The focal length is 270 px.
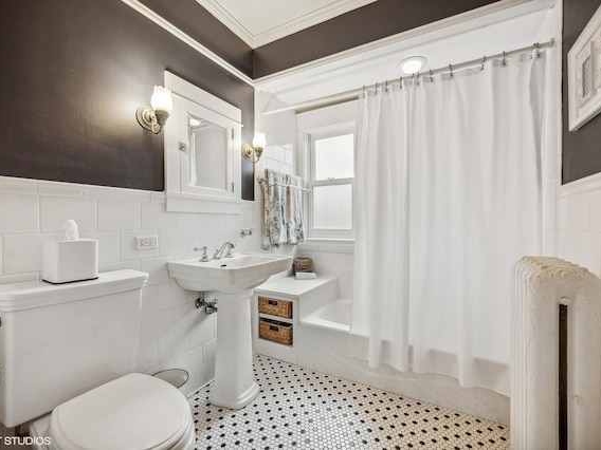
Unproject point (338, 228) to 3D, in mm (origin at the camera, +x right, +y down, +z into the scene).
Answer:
(404, 40, 2905)

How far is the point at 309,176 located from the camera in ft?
9.97

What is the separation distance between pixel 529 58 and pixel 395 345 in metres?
1.78

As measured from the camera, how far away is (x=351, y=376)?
1894mm

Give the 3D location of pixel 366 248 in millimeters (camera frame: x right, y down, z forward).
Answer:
(450, 162, 1839)

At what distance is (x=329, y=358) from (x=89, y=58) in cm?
223

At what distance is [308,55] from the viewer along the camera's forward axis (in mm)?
2044

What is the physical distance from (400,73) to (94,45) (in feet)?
6.83

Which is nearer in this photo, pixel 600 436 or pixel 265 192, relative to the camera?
pixel 600 436

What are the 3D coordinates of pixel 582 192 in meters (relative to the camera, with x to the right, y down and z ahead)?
(1.12, -0.13, 1.07)

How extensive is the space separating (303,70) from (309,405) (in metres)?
2.32

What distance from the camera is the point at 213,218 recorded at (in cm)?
192

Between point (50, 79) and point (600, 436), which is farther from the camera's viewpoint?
point (50, 79)

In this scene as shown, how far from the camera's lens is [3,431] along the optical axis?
3.40 feet

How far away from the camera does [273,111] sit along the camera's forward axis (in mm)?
2285

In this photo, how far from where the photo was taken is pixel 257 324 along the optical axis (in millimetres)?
2273

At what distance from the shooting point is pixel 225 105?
201 centimetres

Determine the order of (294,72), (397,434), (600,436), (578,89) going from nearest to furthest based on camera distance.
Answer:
(600,436)
(578,89)
(397,434)
(294,72)

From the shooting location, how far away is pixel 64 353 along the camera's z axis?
1011mm

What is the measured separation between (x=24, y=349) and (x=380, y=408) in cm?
171

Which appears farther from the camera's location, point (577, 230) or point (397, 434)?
point (397, 434)

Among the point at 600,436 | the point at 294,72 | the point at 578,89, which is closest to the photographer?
the point at 600,436

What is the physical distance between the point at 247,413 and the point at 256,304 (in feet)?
2.67
